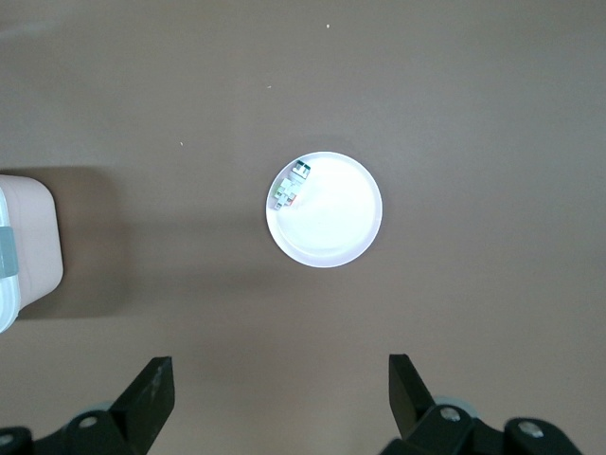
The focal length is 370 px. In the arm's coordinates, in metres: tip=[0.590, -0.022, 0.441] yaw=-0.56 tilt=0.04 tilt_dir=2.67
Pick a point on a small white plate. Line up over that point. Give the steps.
Small white plate: pixel (329, 227)
Going straight down, the gripper lands at: (307, 233)
Offset right in the image: about 0.036 m
Offset up in the image: about 0.010 m
Image right, in the arm's axes = (cos(yaw), sin(yaw)) = (cos(-0.56), sin(-0.56)) = (0.847, -0.531)
Image up, in the arm's axes = (-sin(yaw), cos(yaw)) = (0.531, 0.847)
Move = offset right * image right + offset up * image up = 0.036 * (0.847, -0.531) + 0.010 * (0.531, 0.847) = (0.036, -0.011) m
Goal = tip + move = (0.590, -0.022) + (0.036, -0.011) = (0.626, -0.033) m
Distance to move = sqrt(0.036^2 + (-0.011)^2) = 0.038 m
Lined up already (within 0.02 m)? 0.038 >= 0.02, so no
